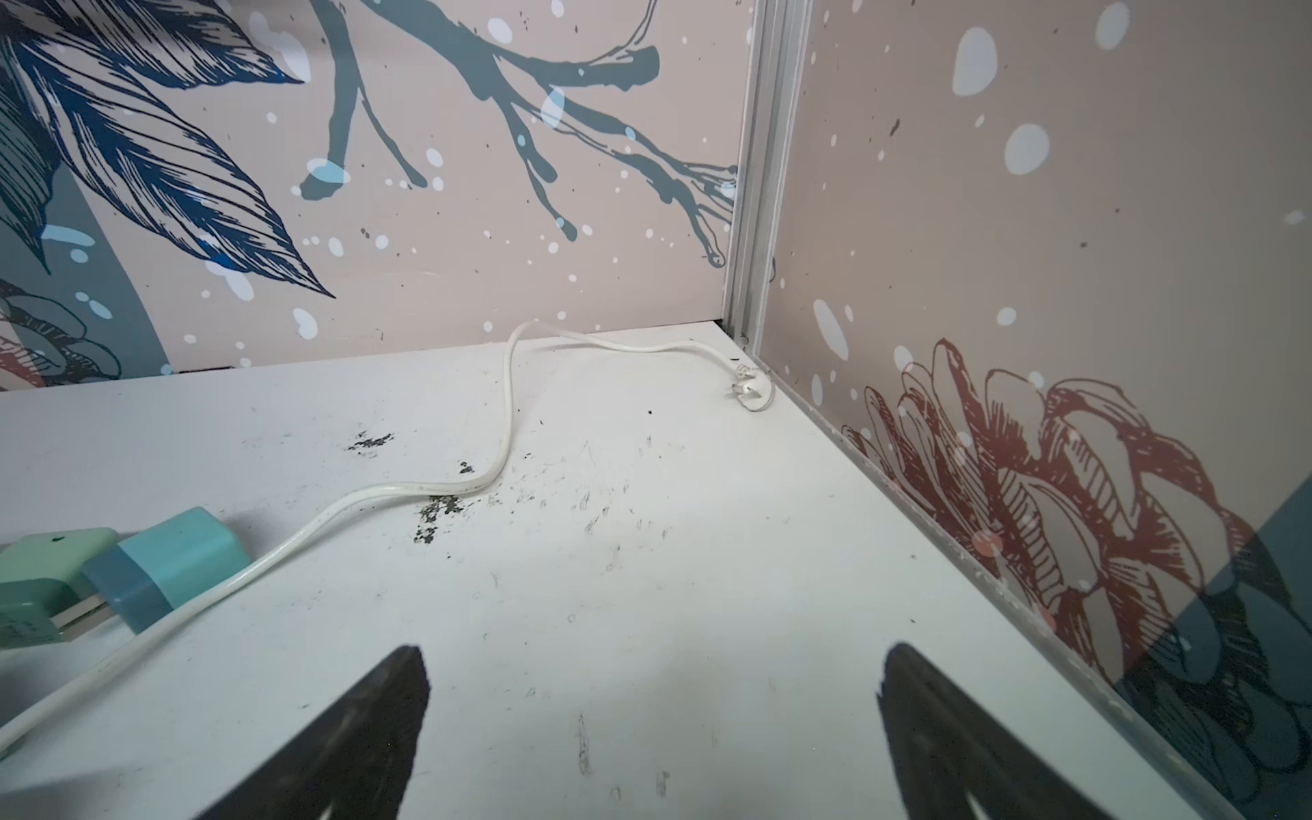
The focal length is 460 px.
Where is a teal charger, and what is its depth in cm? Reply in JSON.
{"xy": [180, 556], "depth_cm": 21.9}
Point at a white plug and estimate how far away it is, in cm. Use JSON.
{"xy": [754, 388], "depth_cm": 40.0}
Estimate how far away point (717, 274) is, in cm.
55.2
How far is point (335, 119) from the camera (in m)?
0.383
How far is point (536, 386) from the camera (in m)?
0.404
